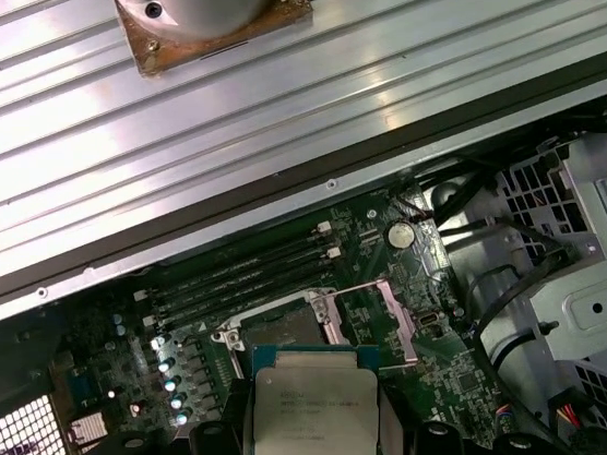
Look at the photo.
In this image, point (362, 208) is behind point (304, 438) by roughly 0.197 meters.
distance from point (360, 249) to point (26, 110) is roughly 0.310 meters
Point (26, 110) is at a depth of 0.364 meters.
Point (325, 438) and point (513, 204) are 0.267 meters apart.
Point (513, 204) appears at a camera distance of 0.343 meters.
